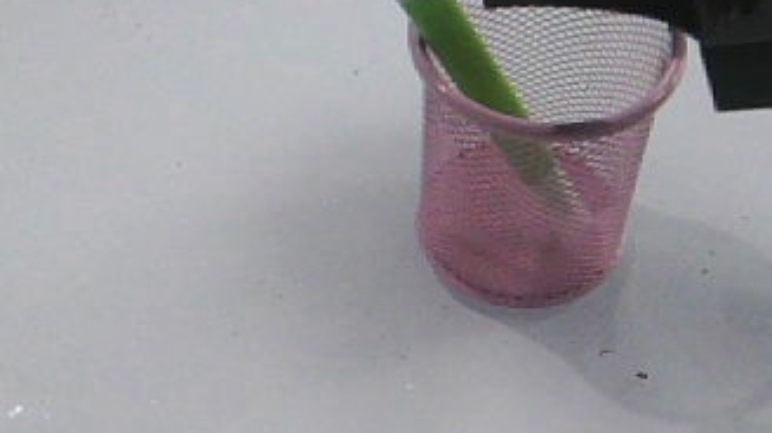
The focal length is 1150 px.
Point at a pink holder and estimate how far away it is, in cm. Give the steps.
Position in the image: (523, 203)
Endpoints: (424, 123), (636, 178)
Apparent span = √((636 − 424)² + (178 − 123)²) = 219 px
True span ≈ 7.3 cm
Depth = focal length × true span ÷ apparent span = 1150 × 7.3 ÷ 219 = 38.3 cm
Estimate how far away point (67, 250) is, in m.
0.441
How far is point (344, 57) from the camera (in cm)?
50.3
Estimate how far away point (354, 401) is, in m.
0.407
